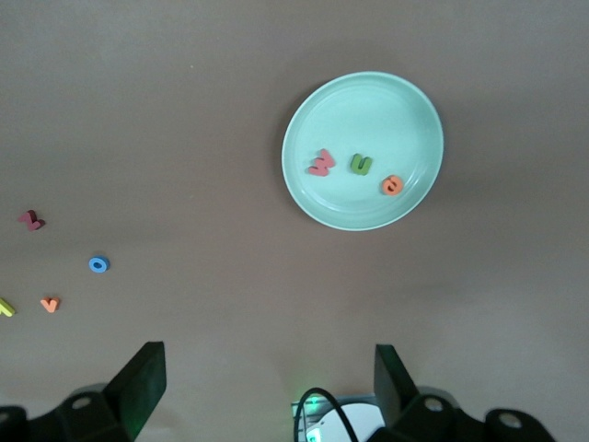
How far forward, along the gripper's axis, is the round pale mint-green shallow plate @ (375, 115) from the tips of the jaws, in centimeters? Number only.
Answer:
29.1
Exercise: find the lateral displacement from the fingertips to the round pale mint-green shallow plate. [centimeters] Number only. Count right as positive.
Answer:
+10.9
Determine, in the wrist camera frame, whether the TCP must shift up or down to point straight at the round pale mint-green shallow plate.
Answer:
up
